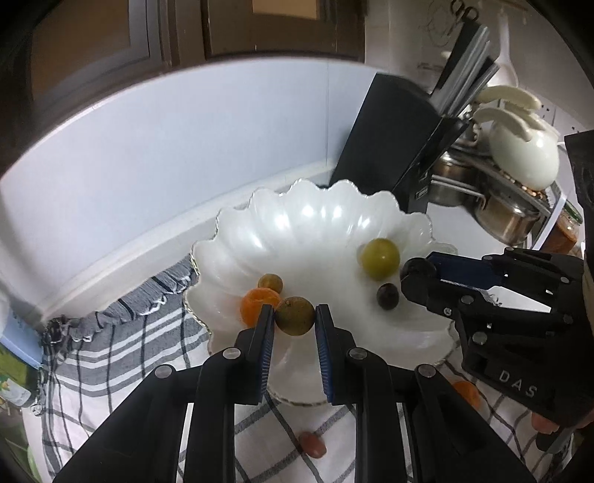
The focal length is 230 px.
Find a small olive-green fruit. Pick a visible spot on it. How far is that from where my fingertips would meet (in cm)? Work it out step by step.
Where the fingertips would meet: pixel (294, 312), depth ≈ 13.1 cm
Small olive-green fruit: pixel (295, 316), depth ≈ 11.2 cm
Ahead = object depth - fingertip depth = 11.2 - 13.1 = -1.9 cm
Right of the fingertips ≈ 0.1 cm
Down from the fingertips ≈ -0.3 cm
Straight-line distance = √(ahead² + right² + down²) = √((-1.9)² + 0.1² + (-0.3)²) = 1.9 cm
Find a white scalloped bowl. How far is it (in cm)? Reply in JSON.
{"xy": [323, 223], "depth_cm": 31.2}
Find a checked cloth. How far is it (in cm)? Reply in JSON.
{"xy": [123, 346], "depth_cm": 20.5}
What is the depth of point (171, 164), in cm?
23.6
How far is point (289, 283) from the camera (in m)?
0.264
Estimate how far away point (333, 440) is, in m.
0.147
